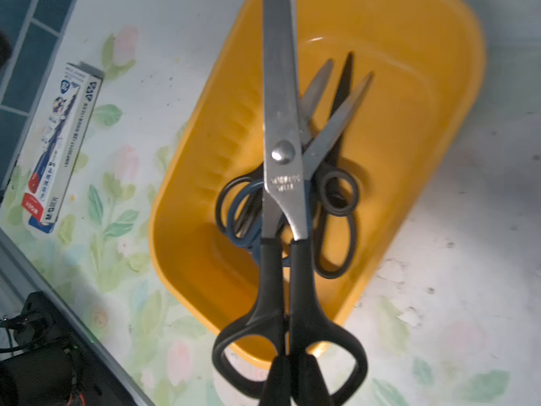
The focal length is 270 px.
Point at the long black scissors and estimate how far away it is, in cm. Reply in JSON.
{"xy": [296, 379], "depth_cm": 8.2}
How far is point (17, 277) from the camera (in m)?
0.374
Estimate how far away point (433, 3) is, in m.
0.157
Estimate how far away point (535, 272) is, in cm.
18.8
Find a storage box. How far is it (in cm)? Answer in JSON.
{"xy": [59, 130], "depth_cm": 33.6}
